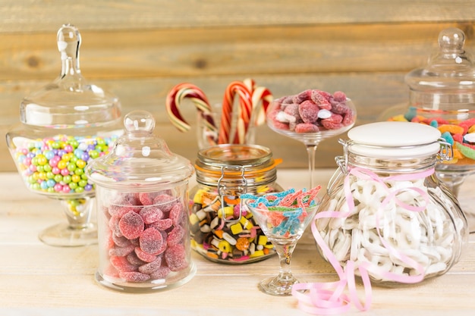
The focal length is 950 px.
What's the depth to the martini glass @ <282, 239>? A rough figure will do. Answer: approximately 1.04 m
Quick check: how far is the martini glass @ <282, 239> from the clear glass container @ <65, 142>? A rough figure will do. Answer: approximately 0.33 m
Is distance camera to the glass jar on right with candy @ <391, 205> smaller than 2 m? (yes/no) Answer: yes
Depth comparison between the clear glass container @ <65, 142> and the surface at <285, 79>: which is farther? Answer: the surface at <285, 79>
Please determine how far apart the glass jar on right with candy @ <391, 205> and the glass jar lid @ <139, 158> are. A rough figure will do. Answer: approximately 0.28 m
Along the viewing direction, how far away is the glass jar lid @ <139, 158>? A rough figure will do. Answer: approximately 1.08 m
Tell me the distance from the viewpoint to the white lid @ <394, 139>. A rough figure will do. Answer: approximately 1.03 m
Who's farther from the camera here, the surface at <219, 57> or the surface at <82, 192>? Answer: the surface at <219, 57>
